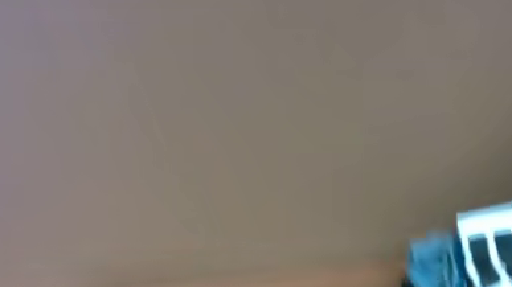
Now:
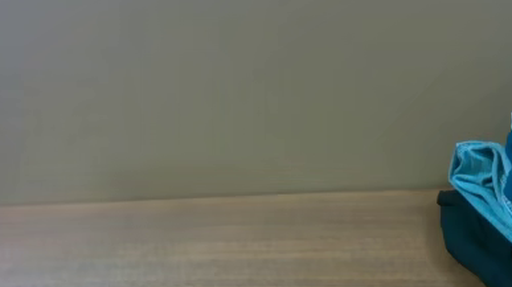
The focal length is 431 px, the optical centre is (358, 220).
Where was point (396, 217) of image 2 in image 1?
out of view
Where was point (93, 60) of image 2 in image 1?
[55, 192]
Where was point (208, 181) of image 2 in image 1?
[184, 278]
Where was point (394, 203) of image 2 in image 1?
out of view
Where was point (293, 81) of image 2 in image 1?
[254, 195]
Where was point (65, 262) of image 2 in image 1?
out of view
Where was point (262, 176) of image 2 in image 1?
[236, 270]
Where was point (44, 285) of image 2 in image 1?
out of view
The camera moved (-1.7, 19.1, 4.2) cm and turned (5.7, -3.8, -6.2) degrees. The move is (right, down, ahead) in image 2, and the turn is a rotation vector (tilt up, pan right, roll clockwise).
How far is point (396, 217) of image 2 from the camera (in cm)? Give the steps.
Match in image 1: out of view, so can't triangulate
Depth by eye: about 54.8 cm
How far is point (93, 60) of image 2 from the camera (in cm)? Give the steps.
Match in image 1: (55, 192)
Lens distortion: small
Corrected for the turn = (55, 192) rotated by (-5.7, 3.8, 6.2) degrees = (99, 206)
Disparity in y = 206 - 60 = 146 px
Pixels from centre = 206 - 220 = -14 px
Depth = (focal length * move down - pixels from centre * move ahead) / disparity = (431 * 19.1 - (-14) * 4.2) / 146 = (8232.1 - (-58.8)) / 146 = 8290.9 / 146 = 56.8 cm
